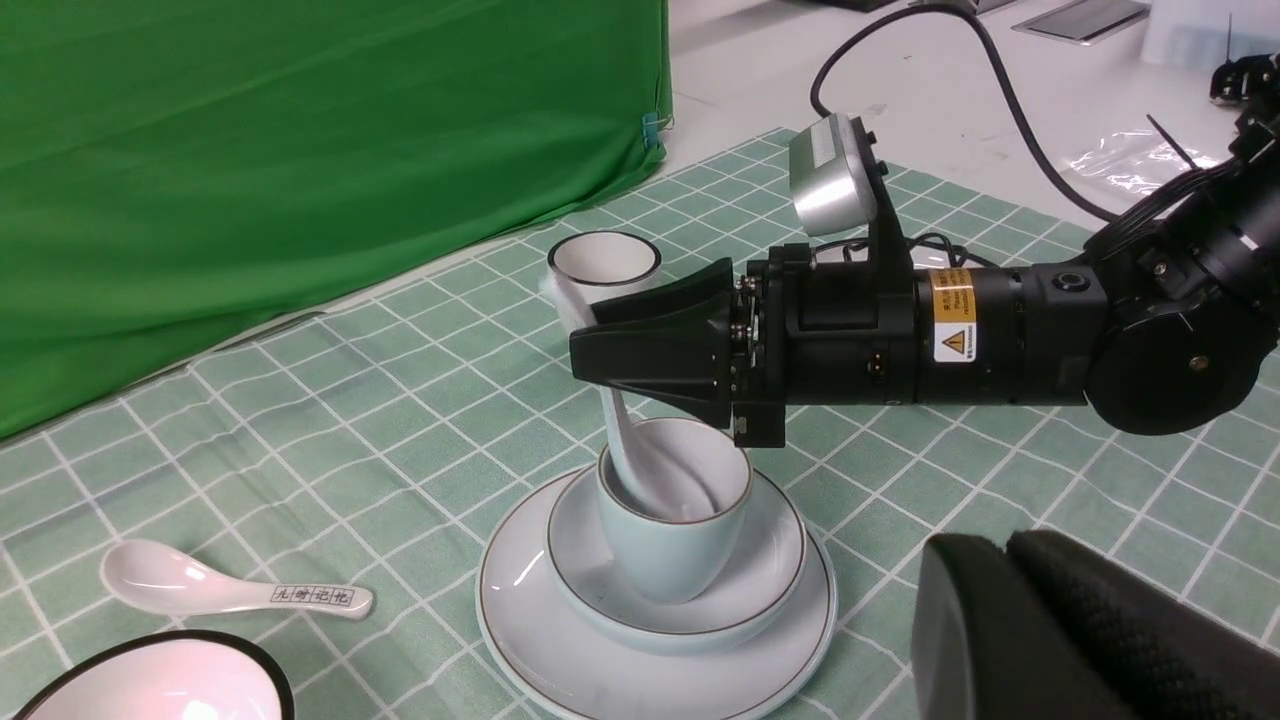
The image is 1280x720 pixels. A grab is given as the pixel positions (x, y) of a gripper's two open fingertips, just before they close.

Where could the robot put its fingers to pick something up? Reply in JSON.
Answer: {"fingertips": [[103, 617], [202, 547]]}

